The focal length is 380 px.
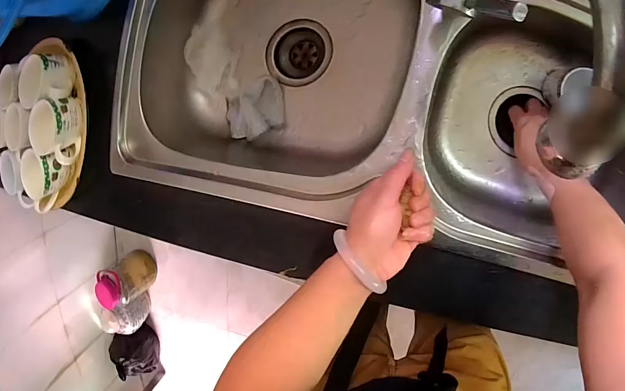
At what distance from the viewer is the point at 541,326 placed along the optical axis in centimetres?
39.5

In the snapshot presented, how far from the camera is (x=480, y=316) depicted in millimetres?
415

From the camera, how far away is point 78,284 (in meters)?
1.503

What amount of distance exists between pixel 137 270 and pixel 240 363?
4.428ft

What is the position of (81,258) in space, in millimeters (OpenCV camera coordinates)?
(-1126, 226, 1541)

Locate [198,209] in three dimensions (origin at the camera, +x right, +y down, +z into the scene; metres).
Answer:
(-0.157, 0.014, 0.502)

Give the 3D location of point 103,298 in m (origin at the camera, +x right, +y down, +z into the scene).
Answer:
(-0.921, 0.375, 1.399)

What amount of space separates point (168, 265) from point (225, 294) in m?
0.343

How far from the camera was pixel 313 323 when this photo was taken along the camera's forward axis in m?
0.326

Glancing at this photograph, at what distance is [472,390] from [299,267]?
301mm

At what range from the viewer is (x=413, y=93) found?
1.267 ft

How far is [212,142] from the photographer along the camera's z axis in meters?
0.606

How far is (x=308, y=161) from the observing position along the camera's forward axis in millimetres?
590

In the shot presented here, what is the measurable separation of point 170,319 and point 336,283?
157.1 centimetres

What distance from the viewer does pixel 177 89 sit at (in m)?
0.606

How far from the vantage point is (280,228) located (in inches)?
18.28
